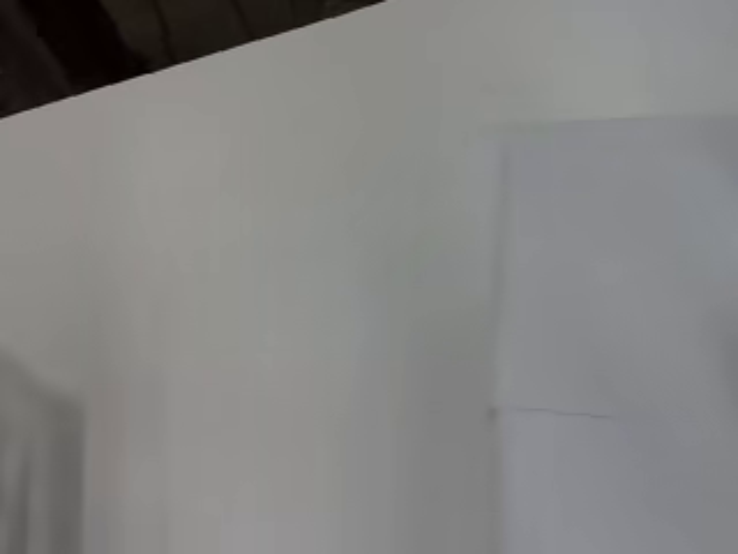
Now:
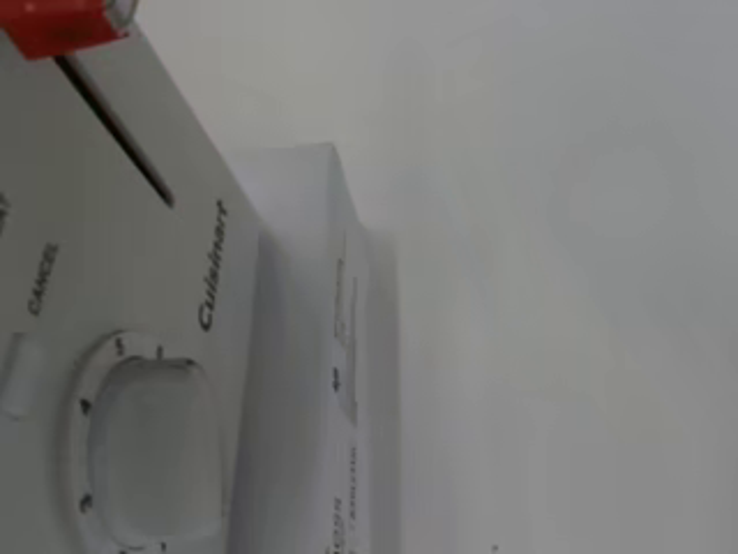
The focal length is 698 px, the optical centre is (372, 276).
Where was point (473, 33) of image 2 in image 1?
[144, 210]
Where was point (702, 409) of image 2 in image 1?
[294, 519]
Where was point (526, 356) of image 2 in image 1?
[166, 500]
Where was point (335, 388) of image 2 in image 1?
out of view
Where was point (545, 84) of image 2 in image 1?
[198, 249]
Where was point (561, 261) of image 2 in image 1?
[199, 408]
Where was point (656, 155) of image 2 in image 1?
[277, 301]
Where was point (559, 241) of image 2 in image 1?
[199, 389]
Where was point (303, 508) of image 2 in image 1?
out of view
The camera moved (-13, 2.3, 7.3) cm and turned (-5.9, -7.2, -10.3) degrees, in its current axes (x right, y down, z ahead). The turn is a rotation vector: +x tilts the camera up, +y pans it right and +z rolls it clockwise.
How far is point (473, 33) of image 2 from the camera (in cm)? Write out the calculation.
Same point in image 1: (144, 210)
Lens distortion: small
Corrected for the turn = (144, 210) rotated by (5.9, 7.2, 10.3) degrees = (256, 108)
Disparity in x = 256 − 473 = -217 px
Pixels from centre = 256 − 372 = -116 px
Depth = (focal length × move right − pixels from centre × move ahead) ÷ disparity = (698 × (-13) − (-116) × 7.3) ÷ (-217) = (-9074 − (-846.8)) ÷ (-217) = -8227.2 ÷ (-217) = 37.9 cm
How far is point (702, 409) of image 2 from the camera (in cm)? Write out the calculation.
Same point in image 1: (294, 519)
Lens distortion: small
Corrected for the turn = (294, 519) rotated by (5.9, 7.2, 10.3) degrees = (348, 430)
Disparity in x = 348 − 702 = -354 px
Pixels from centre = 348 − 372 = -24 px
Depth = (focal length × move right − pixels from centre × move ahead) ÷ disparity = (698 × (-13) − (-24) × 7.3) ÷ (-354) = (-9074 − (-175.2)) ÷ (-354) = -8898.8 ÷ (-354) = 25.1 cm
